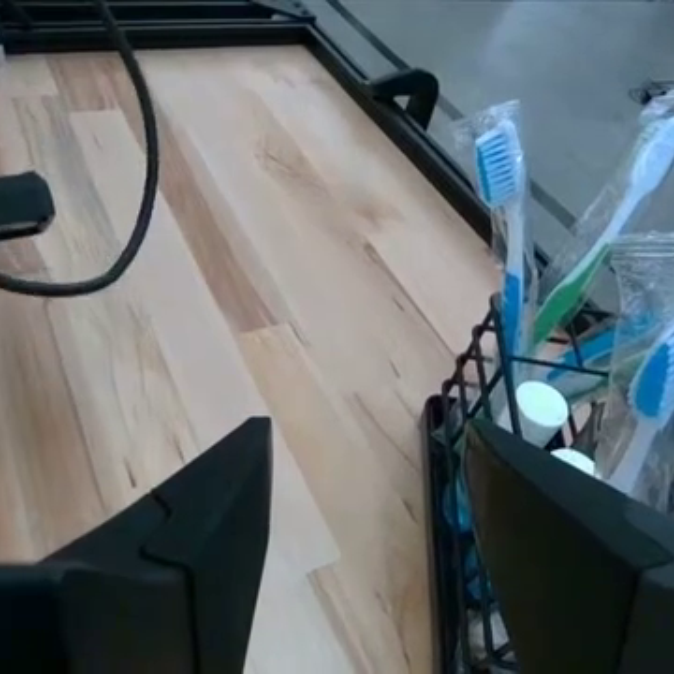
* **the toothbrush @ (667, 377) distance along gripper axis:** 5.1 centimetres
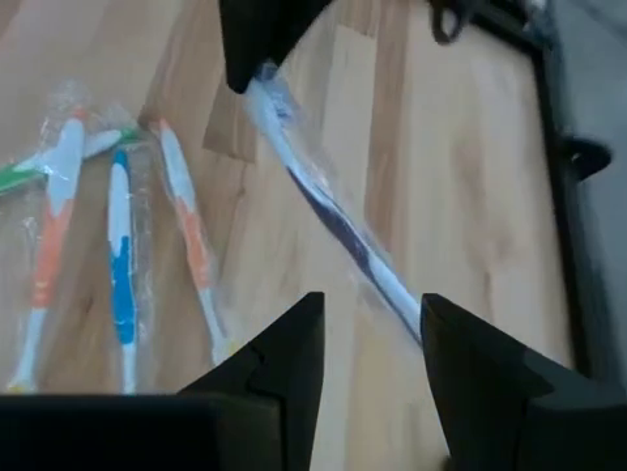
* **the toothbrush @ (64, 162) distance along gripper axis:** 15.2 centimetres
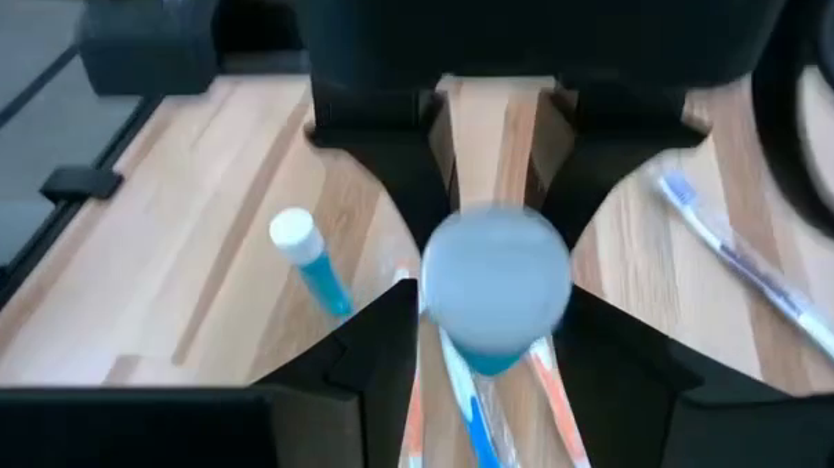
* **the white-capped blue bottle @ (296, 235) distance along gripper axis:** 11.3 centimetres
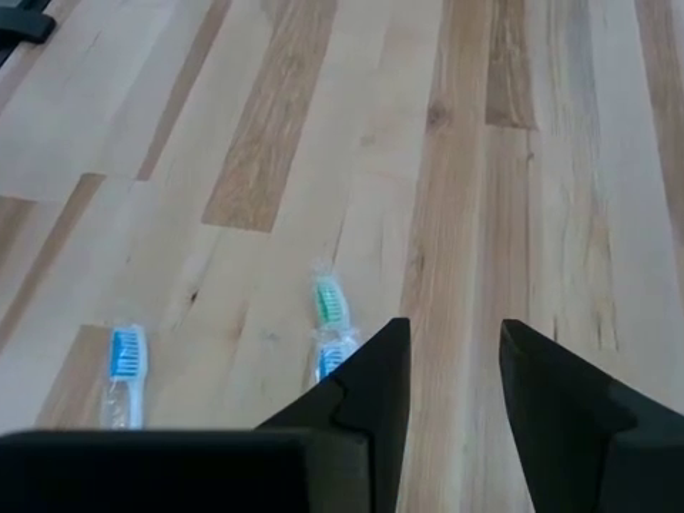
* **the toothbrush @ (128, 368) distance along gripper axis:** 10.6 centimetres
